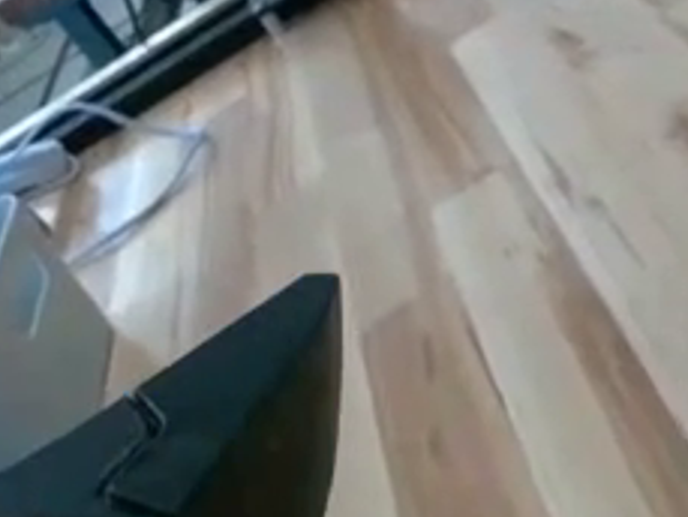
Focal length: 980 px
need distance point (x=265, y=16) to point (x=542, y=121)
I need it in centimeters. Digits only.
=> 34.2
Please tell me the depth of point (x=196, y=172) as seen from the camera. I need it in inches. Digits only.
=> 24.0
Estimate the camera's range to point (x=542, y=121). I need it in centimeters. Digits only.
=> 42.6
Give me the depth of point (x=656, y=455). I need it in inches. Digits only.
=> 10.5
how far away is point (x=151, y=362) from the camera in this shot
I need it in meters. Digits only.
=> 0.470
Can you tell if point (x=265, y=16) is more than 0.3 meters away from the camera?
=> yes
